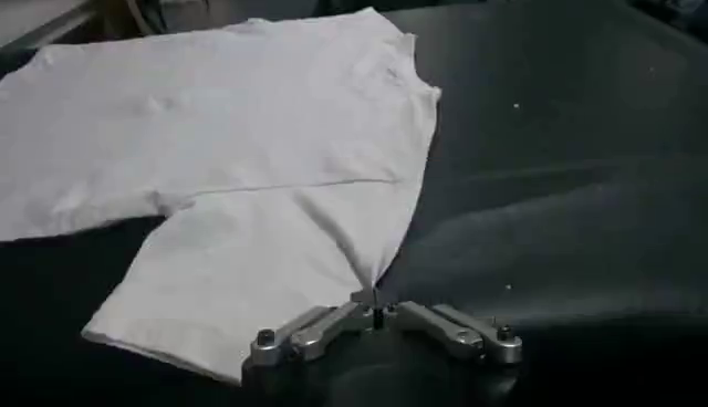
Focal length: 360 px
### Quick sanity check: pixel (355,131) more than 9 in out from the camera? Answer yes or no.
Yes

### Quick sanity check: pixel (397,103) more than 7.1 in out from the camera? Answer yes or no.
Yes

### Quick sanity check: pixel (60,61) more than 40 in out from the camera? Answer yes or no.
No

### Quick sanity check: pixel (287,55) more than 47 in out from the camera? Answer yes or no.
No

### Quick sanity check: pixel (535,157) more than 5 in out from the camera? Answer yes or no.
Yes

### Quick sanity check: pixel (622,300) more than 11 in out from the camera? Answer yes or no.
No

